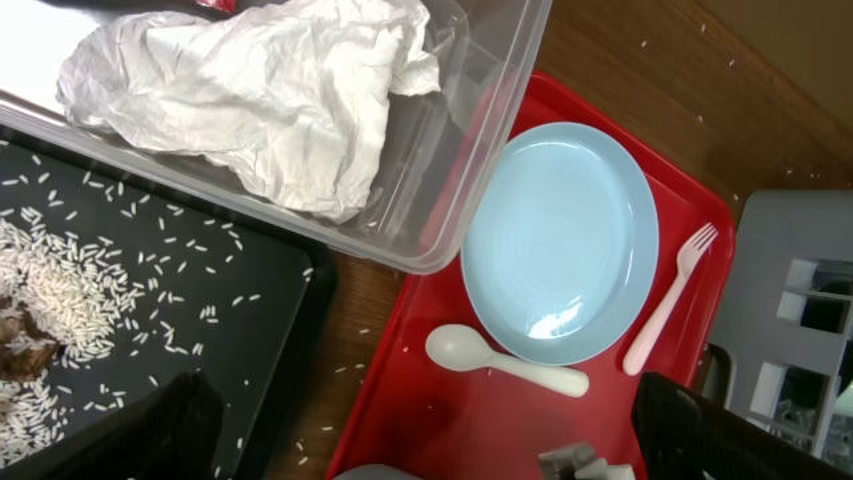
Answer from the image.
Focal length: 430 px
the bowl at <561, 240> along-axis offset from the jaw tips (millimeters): 242
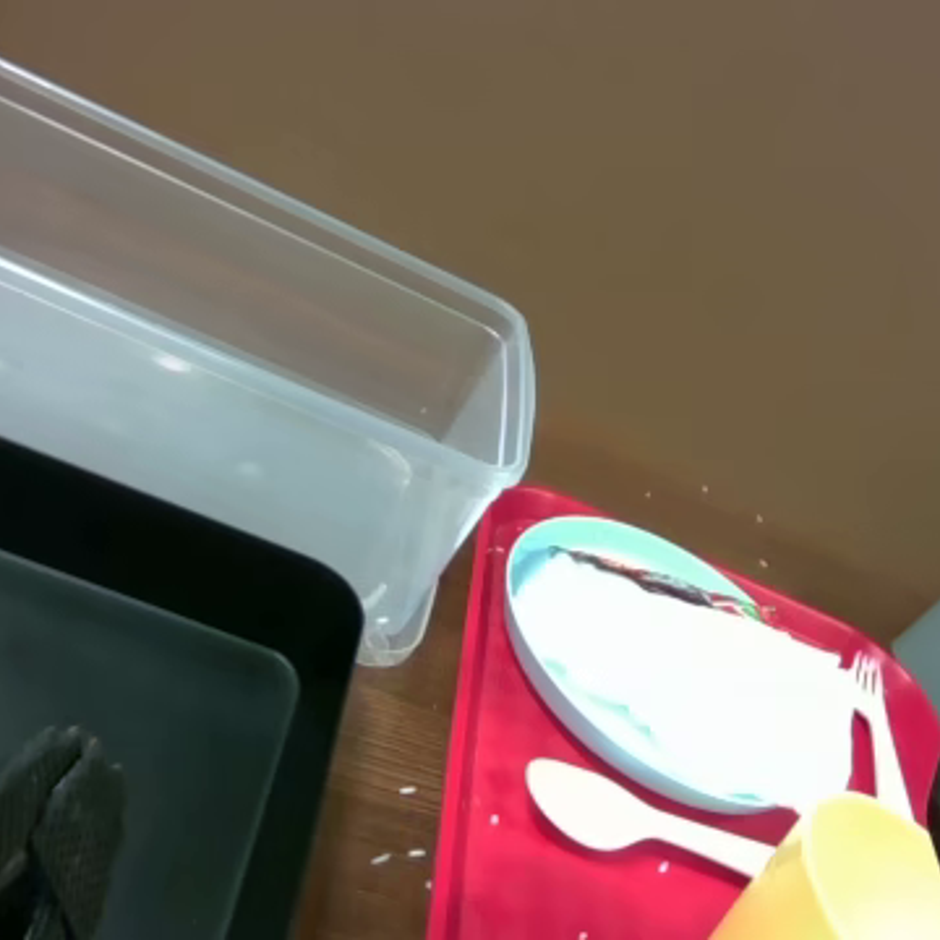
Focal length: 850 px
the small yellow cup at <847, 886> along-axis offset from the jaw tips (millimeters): 96
